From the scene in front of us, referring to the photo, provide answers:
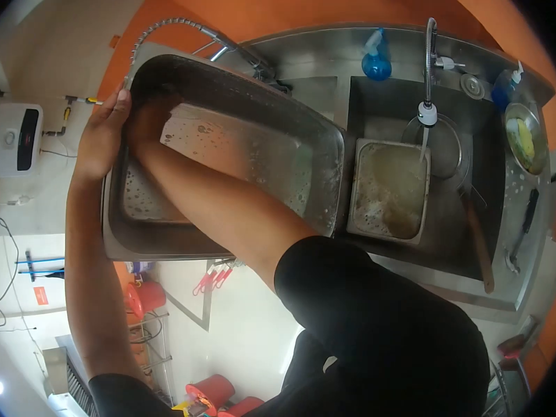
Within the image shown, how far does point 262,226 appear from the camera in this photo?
0.755ft

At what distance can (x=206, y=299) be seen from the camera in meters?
1.988

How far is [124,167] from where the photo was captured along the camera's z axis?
321 millimetres

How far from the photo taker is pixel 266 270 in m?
0.232

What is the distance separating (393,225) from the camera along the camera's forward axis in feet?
2.080

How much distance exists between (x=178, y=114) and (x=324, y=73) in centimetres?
52.0

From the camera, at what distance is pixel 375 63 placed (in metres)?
0.424

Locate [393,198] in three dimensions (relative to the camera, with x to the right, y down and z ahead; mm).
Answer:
(385, -33, 636)

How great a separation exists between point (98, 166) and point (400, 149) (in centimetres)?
78.7

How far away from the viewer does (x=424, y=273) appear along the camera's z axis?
1.452 ft

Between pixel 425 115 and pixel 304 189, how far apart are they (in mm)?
395

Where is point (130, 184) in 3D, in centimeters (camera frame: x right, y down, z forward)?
(-28.8, -4.9, 34.4)

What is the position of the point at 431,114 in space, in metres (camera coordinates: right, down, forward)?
(0.338, -0.203, 0.340)

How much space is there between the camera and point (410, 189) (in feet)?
2.003

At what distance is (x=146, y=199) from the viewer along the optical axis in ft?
1.230

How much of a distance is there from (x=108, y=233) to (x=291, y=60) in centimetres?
74.4

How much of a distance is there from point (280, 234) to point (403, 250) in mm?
783

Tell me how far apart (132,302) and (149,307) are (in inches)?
12.85
